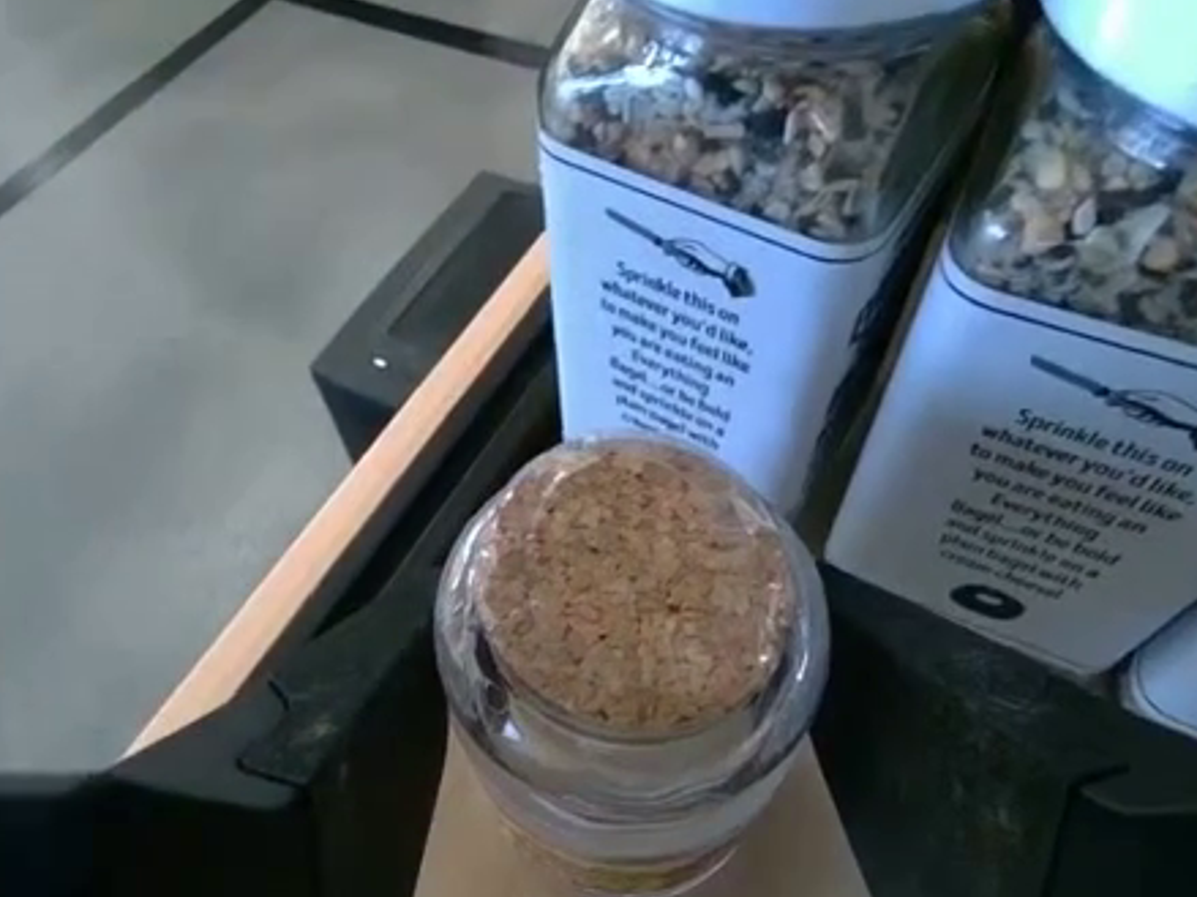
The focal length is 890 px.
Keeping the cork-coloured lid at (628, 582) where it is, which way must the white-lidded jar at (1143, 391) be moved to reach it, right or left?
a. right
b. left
b
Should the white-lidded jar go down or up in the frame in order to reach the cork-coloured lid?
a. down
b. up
a
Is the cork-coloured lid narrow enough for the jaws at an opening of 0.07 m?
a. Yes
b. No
a
